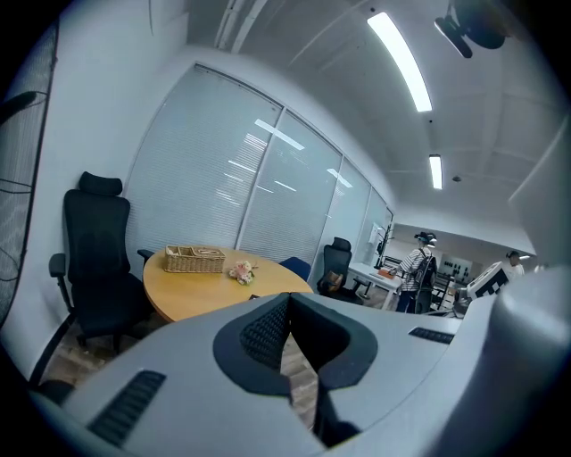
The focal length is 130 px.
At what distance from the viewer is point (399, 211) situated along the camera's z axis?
341.0 cm

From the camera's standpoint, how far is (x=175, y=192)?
0.87 meters

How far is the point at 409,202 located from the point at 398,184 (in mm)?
635

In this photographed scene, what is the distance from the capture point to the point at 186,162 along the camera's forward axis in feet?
2.85

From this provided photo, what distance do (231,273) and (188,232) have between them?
64.3 cm

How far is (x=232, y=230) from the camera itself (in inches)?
46.52

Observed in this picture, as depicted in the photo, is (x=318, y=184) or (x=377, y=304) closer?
(x=318, y=184)

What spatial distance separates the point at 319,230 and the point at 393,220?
11.014 feet

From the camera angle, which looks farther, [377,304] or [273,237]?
[377,304]

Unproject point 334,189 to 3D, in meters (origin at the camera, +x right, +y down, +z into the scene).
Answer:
(0.670, -0.541, 1.782)

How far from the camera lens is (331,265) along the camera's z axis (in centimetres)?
175.1

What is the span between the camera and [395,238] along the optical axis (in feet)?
12.11

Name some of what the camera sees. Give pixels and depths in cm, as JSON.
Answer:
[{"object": "table", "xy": [192, 290], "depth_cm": 44.9}]

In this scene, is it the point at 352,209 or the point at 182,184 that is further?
the point at 352,209

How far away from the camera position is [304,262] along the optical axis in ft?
4.16

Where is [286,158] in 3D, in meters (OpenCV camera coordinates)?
(0.008, -0.740, 1.329)

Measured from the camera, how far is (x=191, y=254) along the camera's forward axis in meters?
0.61

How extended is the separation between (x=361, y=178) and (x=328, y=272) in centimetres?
172.5
